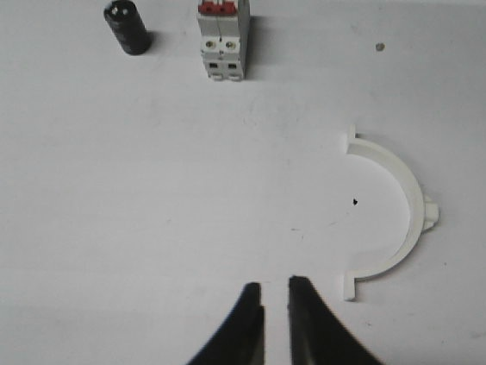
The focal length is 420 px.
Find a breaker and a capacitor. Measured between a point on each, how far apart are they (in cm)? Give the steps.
Breaker: pixel (222, 19), depth ≈ 35.8 cm
Capacitor: pixel (121, 15), depth ≈ 38.5 cm
Difference in the image plane ≈ 9.5 cm
Depth difference = 38.5 − 35.8 = 2.7 cm
Straight-line distance = √(difference in the image plane² + depth difference²) = √(9.5² + 2.7²) = 9.9 cm
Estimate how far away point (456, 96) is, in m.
0.398
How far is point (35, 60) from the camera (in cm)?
42.6
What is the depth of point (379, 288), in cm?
34.0
